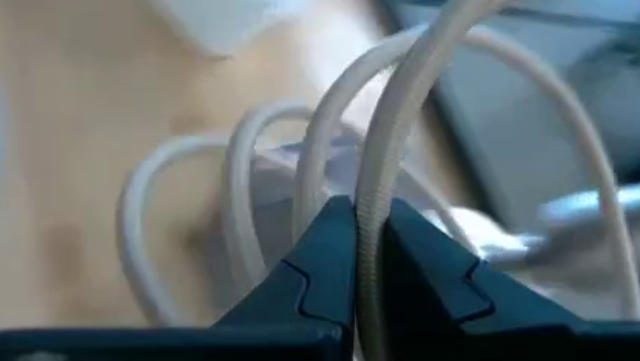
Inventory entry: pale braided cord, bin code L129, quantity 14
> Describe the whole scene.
A pale, woven-looking cord rises in several loops, with part of it passing between two dark gripper fingers. Behind it, a tan surface fills the left side, while the right side shows blurry grey and shiny shapes. The background is too soft to make out much detail.
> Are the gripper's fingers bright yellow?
No, the gripper's fingers are dark.
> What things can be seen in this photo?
There is a looped pale cord, a pair of dark gripper fingers, a tan surface, and some blurry grey and shiny shapes in the background.
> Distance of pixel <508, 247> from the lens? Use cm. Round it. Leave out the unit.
35
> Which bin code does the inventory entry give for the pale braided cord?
The bin code given is L129.
